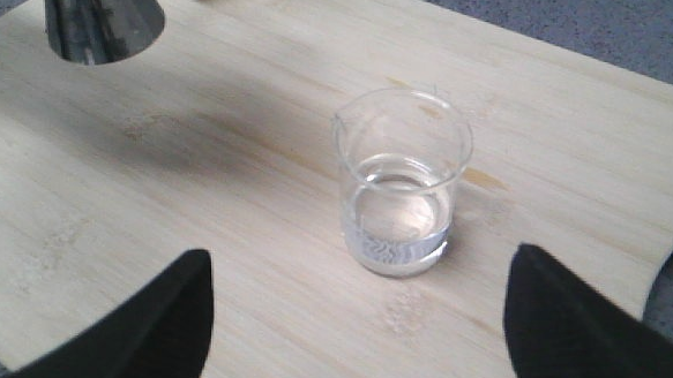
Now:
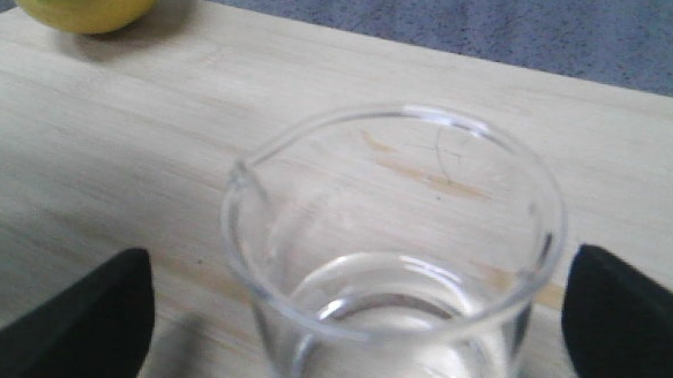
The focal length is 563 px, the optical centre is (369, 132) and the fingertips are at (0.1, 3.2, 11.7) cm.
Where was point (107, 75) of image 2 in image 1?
[211, 13]
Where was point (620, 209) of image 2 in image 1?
[536, 134]
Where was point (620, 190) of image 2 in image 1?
[539, 122]
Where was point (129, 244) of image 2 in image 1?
[249, 136]
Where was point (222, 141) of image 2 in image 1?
[295, 71]
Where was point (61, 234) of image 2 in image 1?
[209, 127]
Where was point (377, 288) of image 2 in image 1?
[392, 171]
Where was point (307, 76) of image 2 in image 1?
[350, 24]
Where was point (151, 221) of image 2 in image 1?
[260, 122]
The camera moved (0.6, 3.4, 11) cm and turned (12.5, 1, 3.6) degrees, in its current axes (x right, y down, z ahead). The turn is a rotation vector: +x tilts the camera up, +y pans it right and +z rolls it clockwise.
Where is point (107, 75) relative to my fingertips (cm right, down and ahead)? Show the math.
Match in image 1: (211, 13)
Lens distortion: small
Without the rotation = (211, 13) rotated by (-12.5, -1, -3.6) degrees = (200, 147)
Disparity in x = 200 - 107 = 93 px
Pixels from centre = 200 - 369 = -169 px
Depth = (focal length · move right - pixels from centre · move ahead) / disparity = (563 · 0.6 - (-169) · 11) / 93 = (337.8 - (-1859)) / 93 = 2196.8 / 93 = 23.6 cm
Right of the camera = (x - centre x) · depth / focal length = (107 - 369) · 23.6 / 563 = -11.0 cm
Down from the camera = (y - centre y) · depth / focal length = (75 - 132) · 23.6 / 563 = -2.4 cm
Offset = (right, down, depth) - fingertips = (-11.0, -2.4, 23.6) - (0.1, 3.2, 11.7) = (-11.1, -5.6, 11.9) cm
Between the fingers? no
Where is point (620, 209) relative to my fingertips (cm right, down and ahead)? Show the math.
Match in image 1: (536, 134)
Lens distortion: small
Without the rotation = (536, 134) rotated by (-12.5, -1, -3.6) degrees = (533, 248)
Disparity in x = 533 - 620 = -87 px
Pixels from centre = 533 - 369 = 164 px
Depth = (focal length · move right - pixels from centre · move ahead) / disparity = (563 · 0.6 - 164 · 11) / (-87) = (337.8 - 1804) / (-87) = -1466.2 / (-87) = 16.9 cm
Right of the camera = (x - centre x) · depth / focal length = (620 - 369) · 16.9 / 563 = 7.5 cm
Down from the camera = (y - centre y) · depth / focal length = (209 - 132) · 16.9 / 563 = 2.3 cm
Offset = (right, down, depth) - fingertips = (7.5, 2.3, 16.9) - (0.1, 3.2, 11.7) = (7.4, -0.9, 5.2) cm
Between the fingers? no
